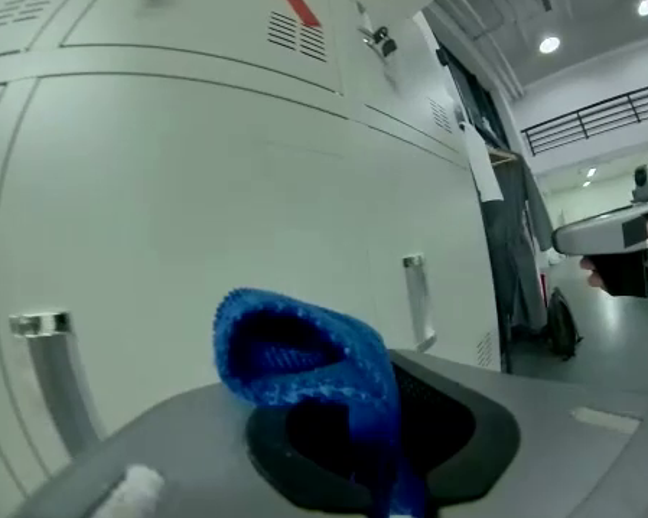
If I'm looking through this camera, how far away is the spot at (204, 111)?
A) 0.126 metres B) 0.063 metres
A
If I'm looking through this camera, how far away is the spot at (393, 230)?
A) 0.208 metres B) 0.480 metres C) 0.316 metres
A
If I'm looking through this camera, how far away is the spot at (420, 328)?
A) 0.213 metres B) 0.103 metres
A
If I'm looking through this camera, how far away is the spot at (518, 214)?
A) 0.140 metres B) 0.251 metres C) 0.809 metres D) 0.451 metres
C
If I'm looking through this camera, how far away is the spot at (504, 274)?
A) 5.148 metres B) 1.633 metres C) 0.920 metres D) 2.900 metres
C
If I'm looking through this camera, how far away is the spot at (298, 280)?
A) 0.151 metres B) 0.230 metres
A
